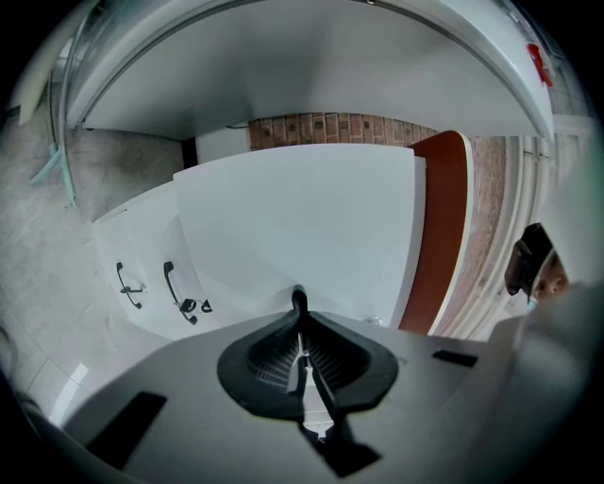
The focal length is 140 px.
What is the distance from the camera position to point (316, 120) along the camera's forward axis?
0.549 metres

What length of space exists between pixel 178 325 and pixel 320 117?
88.7 cm

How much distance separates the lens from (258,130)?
22.12 inches

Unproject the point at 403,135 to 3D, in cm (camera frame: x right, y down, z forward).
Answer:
(53.8, -56.7, 56.0)

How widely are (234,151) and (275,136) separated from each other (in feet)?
0.662

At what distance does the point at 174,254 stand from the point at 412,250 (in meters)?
0.331

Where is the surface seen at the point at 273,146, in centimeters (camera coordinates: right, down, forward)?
(-13.8, -45.1, 59.8)

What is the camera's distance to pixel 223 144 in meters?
0.540

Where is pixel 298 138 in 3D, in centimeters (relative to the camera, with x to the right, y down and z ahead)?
(-1.7, -48.6, 58.4)

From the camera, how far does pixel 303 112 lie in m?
0.483

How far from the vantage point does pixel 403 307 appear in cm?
19.6

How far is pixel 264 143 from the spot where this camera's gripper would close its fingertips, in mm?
732

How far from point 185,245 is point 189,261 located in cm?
2.3

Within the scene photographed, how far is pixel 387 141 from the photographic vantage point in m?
0.580

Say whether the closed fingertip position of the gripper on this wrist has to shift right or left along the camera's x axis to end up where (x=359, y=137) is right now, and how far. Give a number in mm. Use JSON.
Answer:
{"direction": "right", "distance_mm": 269}

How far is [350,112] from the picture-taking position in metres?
0.477

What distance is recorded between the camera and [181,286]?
174mm

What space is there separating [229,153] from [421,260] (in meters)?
0.776

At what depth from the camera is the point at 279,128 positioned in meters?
0.561

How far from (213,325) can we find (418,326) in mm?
324
